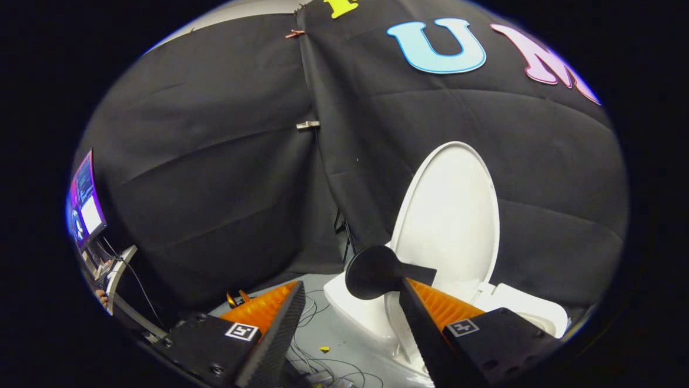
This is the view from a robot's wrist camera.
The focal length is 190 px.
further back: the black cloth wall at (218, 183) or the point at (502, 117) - the black cloth wall at (218, 183)
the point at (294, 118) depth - 34.1 inches
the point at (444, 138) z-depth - 23.0 inches
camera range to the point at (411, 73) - 22.1 inches
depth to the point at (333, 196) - 44.3 inches
